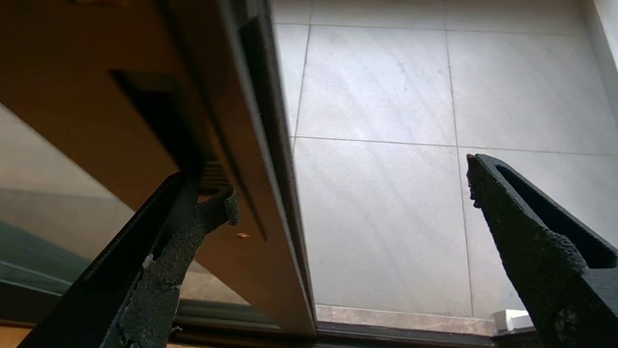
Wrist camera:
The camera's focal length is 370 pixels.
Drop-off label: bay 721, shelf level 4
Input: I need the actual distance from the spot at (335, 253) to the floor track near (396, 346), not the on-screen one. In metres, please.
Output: Somewhere around 0.3 metres.
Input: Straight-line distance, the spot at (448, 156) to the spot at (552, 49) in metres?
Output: Approximately 0.8 metres.
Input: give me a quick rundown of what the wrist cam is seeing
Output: The camera looks down at a brown-framed glass door or panel on the left, with a dark recess in its frame. To the right is an opening onto a pale tiled floor. Two dark, worn gripper fingers come in from the lower left and right.
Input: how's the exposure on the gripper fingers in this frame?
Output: Dark, mostly in shadow
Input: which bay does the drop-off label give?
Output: Bay 721
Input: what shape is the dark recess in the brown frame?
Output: It looks like a long, narrow rectangle.
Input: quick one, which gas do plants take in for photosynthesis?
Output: Carbon dioxide
